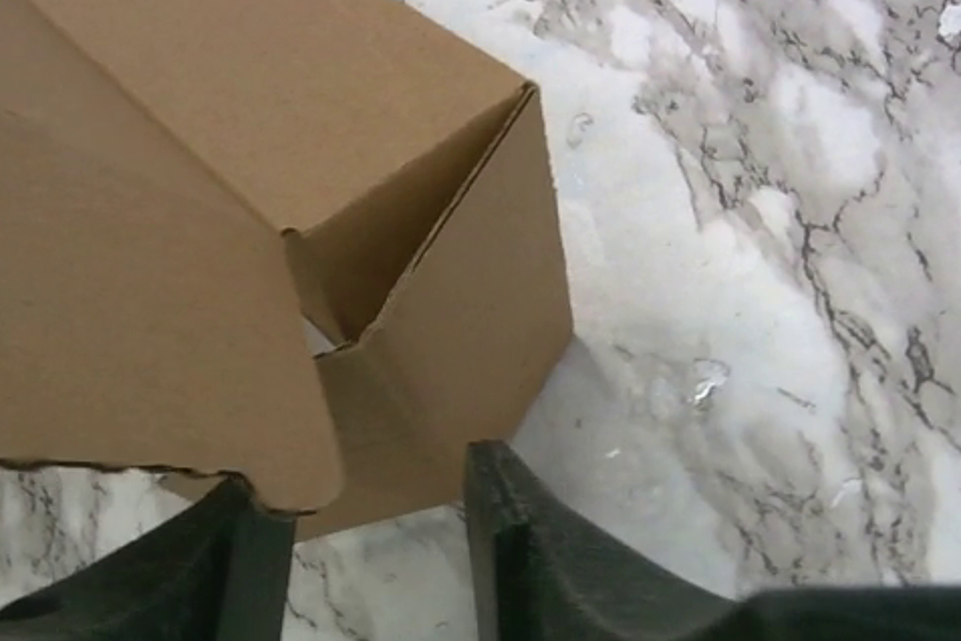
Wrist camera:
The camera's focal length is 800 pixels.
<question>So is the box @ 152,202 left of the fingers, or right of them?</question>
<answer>left</answer>
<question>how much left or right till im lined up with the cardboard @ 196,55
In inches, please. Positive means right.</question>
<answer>-1.4</answer>
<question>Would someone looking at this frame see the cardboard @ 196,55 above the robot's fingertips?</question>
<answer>yes</answer>
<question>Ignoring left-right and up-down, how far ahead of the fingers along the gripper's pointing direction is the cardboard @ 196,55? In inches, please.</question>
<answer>2.4</answer>
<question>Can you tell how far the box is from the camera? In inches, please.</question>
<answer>3.8</answer>
